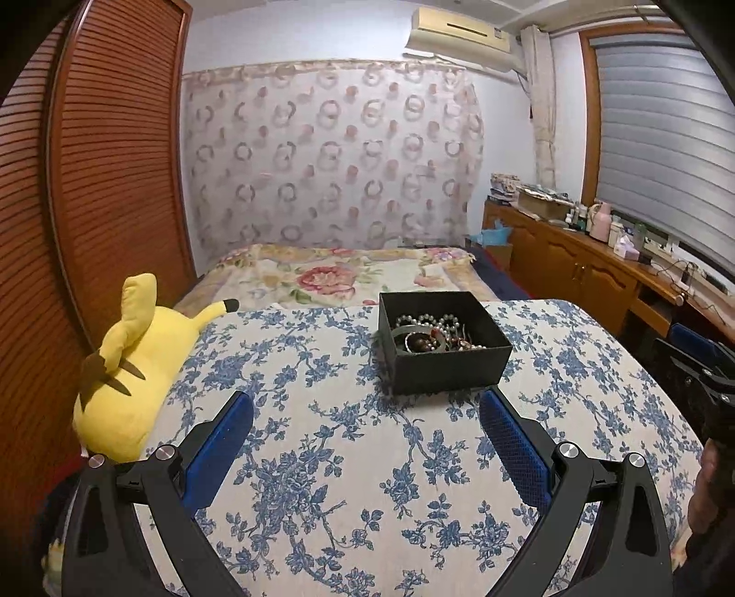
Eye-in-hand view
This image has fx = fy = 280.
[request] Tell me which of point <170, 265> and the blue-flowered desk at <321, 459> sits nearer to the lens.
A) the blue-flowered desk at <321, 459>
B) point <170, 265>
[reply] A) the blue-flowered desk at <321, 459>
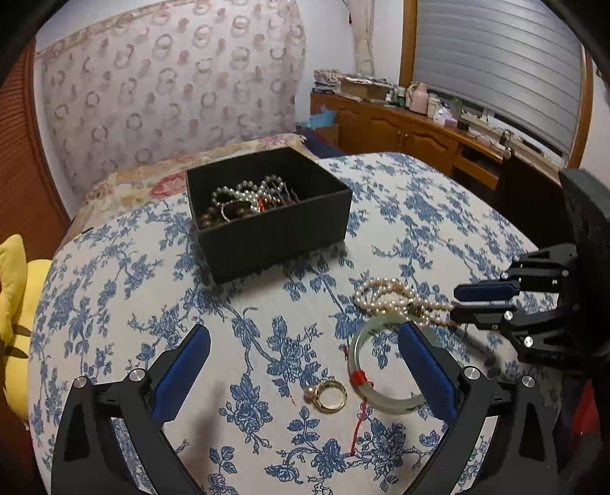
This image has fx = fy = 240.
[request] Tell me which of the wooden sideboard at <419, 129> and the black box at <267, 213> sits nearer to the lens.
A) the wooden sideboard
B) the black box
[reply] B) the black box
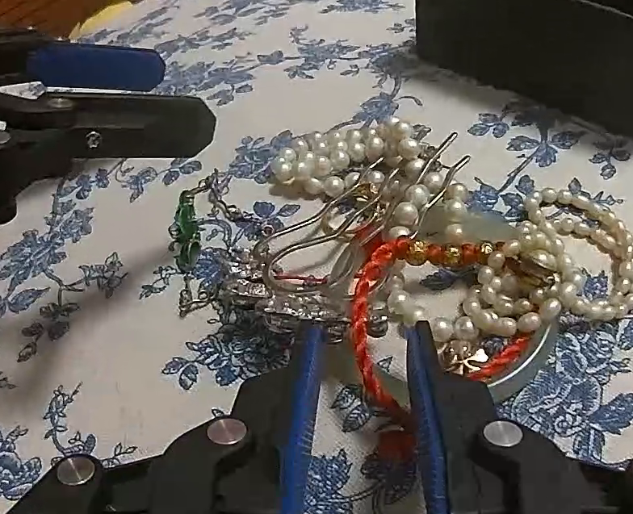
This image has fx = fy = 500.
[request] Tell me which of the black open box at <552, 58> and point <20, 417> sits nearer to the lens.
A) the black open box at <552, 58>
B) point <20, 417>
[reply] B) point <20, 417>
